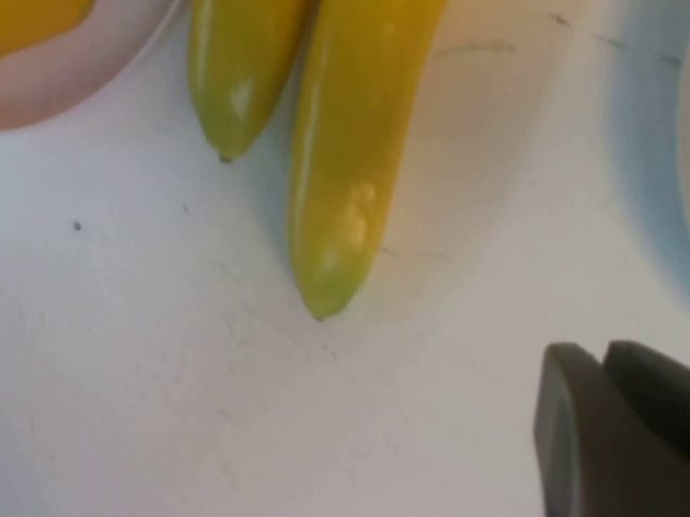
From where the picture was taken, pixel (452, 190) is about 224 mm away.
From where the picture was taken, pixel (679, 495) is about 70 mm away.
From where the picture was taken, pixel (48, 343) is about 269 mm away.
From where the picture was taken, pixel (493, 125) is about 219 mm away.
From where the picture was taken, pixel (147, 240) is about 254 mm away.
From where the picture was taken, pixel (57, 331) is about 268 mm away.
